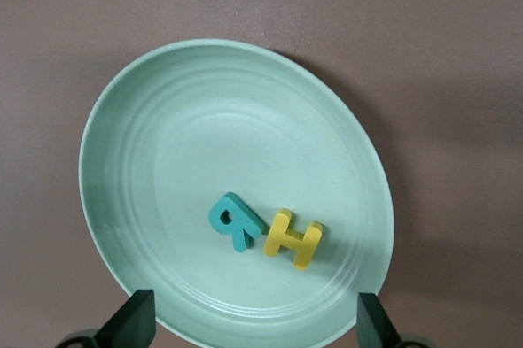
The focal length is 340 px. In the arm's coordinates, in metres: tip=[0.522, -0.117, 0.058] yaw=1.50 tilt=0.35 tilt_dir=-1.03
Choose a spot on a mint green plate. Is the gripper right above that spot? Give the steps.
Mint green plate: pixel (206, 119)
Going straight down, the gripper lands at: (288, 251)
Gap right in the image ≈ -0.051 m
Gap up in the image ≈ 0.084 m
Image right, in the arm's axes = (cos(yaw), sin(yaw)) = (cos(1.50), sin(1.50)) = (0.071, 0.997)
Image up, in the arm's axes = (-sin(yaw), cos(yaw)) = (-0.997, 0.071)
Move = gap right × image right + gap up × image up = -0.051 × (0.071, 0.997) + 0.084 × (-0.997, 0.071) = (-0.087, -0.045) m
New position = tip + move = (0.522, -0.117) + (-0.087, -0.045) = (0.435, -0.162) m
Length of the move = √((-0.087)² + (-0.045)²) = 0.098 m
Lined up (within 0.02 m)? 0.098 ≥ 0.02, so no
